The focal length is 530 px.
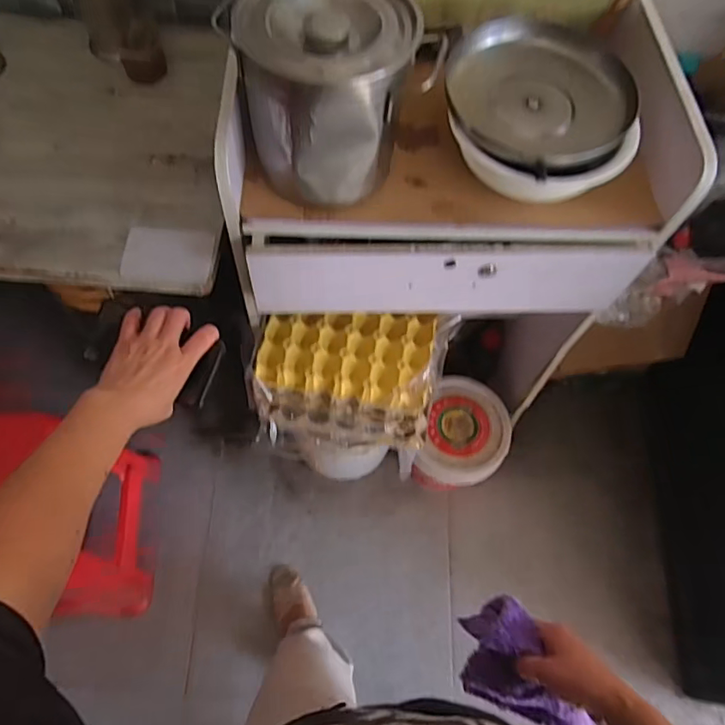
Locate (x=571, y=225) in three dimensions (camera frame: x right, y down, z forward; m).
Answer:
(0.295, -0.194, 0.779)

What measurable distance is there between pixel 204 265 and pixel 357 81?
0.325m

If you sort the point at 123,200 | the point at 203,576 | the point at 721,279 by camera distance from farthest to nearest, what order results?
the point at 203,576
the point at 721,279
the point at 123,200

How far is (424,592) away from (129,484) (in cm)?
73.6

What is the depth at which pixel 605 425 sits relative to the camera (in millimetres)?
1485

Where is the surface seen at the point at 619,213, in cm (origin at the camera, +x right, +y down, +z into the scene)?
(35.1, -20.4, 75.7)

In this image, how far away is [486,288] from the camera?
822 millimetres

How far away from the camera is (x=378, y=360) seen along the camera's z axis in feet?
2.983

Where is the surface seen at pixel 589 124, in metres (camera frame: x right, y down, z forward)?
(0.314, -0.332, 0.772)

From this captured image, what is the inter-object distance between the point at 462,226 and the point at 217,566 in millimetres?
1004

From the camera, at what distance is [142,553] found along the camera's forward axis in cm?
125.3

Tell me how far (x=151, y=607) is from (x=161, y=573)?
0.270ft

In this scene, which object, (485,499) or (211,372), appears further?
(485,499)

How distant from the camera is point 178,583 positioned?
4.057ft

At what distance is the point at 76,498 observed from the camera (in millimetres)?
367

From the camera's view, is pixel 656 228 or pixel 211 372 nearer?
pixel 211 372

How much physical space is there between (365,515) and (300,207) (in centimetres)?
86.0

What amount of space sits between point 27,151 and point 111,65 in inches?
9.21

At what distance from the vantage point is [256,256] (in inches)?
28.74

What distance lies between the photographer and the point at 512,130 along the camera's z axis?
750 mm

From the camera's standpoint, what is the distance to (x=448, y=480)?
1196mm

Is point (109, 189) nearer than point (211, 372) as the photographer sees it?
No

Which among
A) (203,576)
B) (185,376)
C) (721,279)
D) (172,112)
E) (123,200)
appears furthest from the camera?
(203,576)
